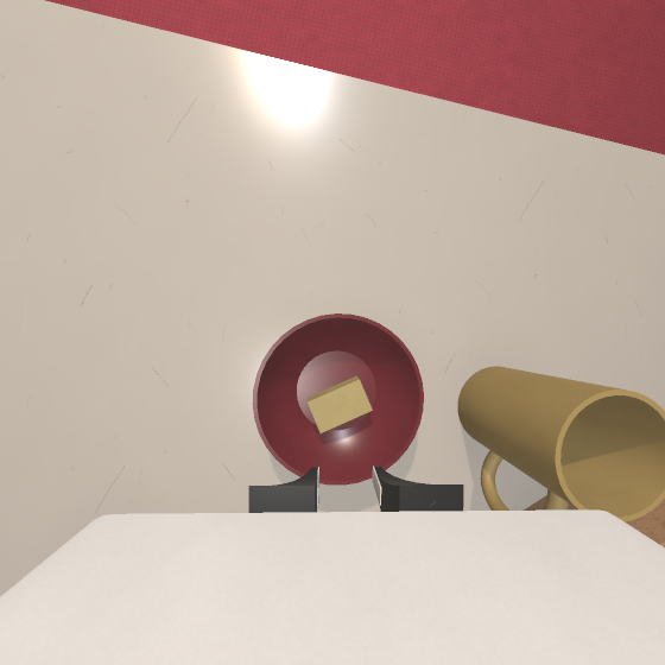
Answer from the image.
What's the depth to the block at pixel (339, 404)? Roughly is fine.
8 in

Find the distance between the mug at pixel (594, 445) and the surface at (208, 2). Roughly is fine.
58 in

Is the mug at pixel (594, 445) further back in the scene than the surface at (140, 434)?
No

